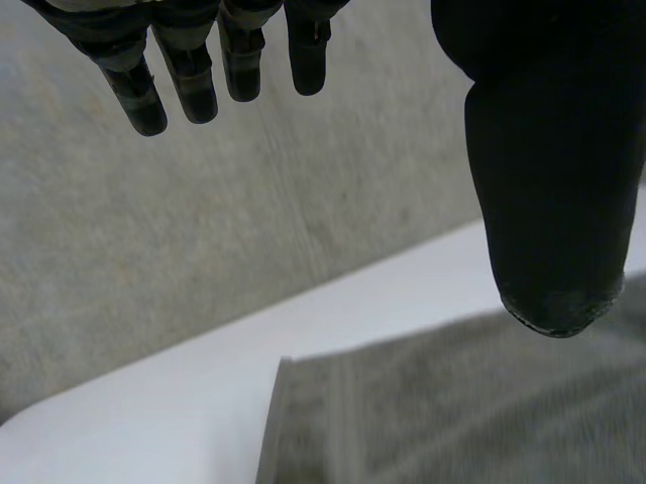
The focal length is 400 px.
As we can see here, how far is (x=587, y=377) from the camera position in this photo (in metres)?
0.332

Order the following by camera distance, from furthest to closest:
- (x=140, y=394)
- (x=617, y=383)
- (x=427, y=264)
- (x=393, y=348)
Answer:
(x=427, y=264) → (x=140, y=394) → (x=393, y=348) → (x=617, y=383)

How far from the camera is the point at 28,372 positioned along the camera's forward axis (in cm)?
63.2

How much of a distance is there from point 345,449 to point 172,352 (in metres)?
0.424

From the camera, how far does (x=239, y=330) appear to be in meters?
0.686

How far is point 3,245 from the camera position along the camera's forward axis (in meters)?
0.589

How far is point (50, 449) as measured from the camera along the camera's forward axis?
20.21 inches

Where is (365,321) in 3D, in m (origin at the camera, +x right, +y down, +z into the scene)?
(0.064, 0.116, 0.608)

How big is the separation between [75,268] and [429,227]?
64.9 cm

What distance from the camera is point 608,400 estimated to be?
1.003 feet

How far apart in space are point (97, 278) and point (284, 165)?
36.0 cm

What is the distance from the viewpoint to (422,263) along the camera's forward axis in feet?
2.436

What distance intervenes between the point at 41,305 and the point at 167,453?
1.155ft

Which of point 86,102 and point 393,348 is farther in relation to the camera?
point 86,102

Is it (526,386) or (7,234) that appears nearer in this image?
(526,386)

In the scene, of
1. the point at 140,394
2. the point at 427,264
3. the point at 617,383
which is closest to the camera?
the point at 617,383

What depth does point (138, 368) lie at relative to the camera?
0.653m

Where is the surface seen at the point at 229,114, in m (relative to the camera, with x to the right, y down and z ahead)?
(-0.156, -0.217, 0.654)

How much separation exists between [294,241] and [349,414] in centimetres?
39.2

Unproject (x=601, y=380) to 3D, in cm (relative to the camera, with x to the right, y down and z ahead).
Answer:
(22.9, 11.2, 32.4)

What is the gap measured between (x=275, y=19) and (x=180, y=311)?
0.517 m

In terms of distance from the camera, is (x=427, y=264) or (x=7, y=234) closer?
(x=7, y=234)

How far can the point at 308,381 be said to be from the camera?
469 mm
